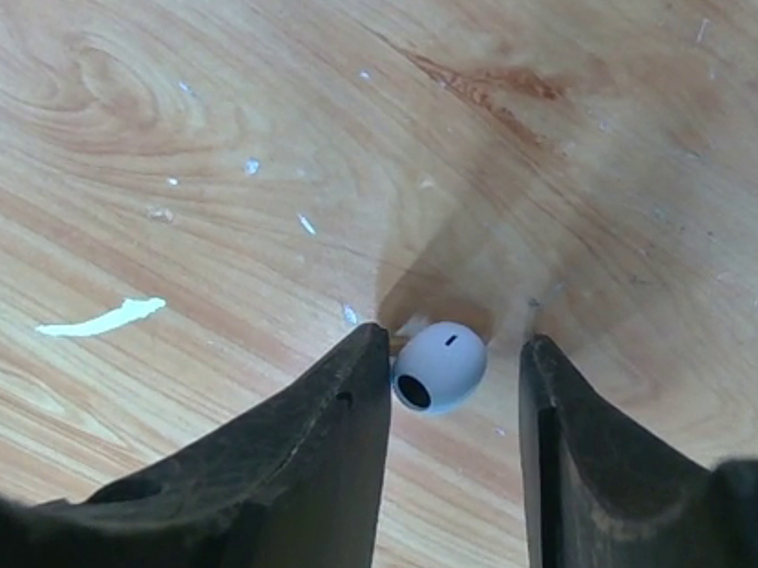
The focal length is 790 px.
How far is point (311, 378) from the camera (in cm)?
11.6
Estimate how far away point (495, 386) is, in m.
0.158
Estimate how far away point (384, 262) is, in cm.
14.3
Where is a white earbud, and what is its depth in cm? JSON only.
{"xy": [441, 369], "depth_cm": 14.5}
